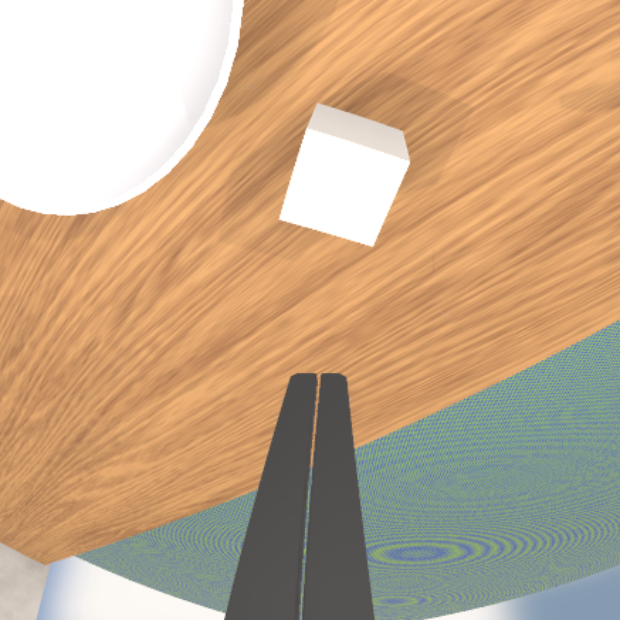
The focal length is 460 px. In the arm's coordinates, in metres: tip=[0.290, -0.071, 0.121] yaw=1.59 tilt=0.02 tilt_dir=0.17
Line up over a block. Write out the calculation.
Block: pixel (345, 175)
Spot straight below the gripper: (336, 215)
Error right in the picture: about 0.004 m
Error up in the picture: about 0.016 m
Picture right, in the arm's axes = (cos(yaw), sin(yaw)) = (cos(1.59), sin(1.59)) = (-0.019, 1.000)
Picture up, in the arm's axes = (-sin(yaw), cos(yaw)) = (-1.000, -0.019)
Move = error right * picture right + error up * picture up = 0.004 * (-0.019, 1.000) + 0.016 * (-1.000, -0.019) = (-0.016, 0.004) m
Goal = tip + move = (0.290, -0.071) + (-0.016, 0.004) = (0.274, -0.067) m
Length of the move = sqrt((-0.016)^2 + 0.004^2) = 0.016 m
Lined up to begin with (within 0.02 m)? 0.016 < 0.02, so yes
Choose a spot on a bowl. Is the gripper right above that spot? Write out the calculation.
Bowl: pixel (73, 92)
Spot straight below the gripper: (336, 215)
Error right in the picture: about -0.115 m
Error up in the picture: about 0.052 m
Picture right, in the arm's axes = (cos(yaw), sin(yaw)) = (cos(1.59), sin(1.59)) = (-0.019, 1.000)
Picture up, in the arm's axes = (-sin(yaw), cos(yaw)) = (-1.000, -0.019)
Move = error right * picture right + error up * picture up = -0.115 * (-0.019, 1.000) + 0.052 * (-1.000, -0.019) = (-0.050, -0.116) m
Goal = tip + move = (0.290, -0.071) + (-0.050, -0.116) = (0.240, -0.187) m
Length of the move = sqrt((-0.050)^2 + (-0.116)^2) = 0.126 m
Lined up (within 0.02 m)? 0.126 >= 0.02, so no
